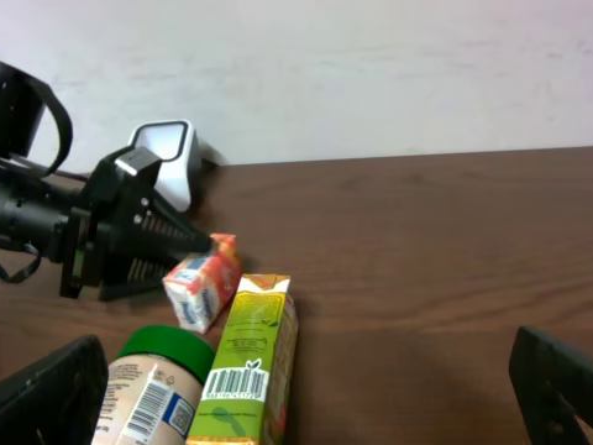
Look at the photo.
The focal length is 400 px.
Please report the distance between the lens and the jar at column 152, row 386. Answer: 8.5 in
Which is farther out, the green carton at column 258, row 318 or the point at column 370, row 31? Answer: the point at column 370, row 31
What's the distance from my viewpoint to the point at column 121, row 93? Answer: 23.1 in
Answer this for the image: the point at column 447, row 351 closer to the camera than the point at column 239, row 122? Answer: yep
